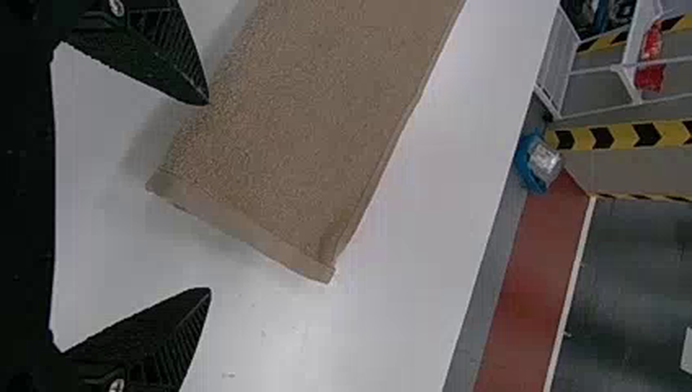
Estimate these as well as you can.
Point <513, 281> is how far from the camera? 206.6cm
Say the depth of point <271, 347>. 28.8cm
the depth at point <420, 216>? 38.2cm
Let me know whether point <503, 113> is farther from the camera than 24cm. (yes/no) Yes
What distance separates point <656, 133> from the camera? 171.4cm
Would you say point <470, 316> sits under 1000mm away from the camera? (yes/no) No
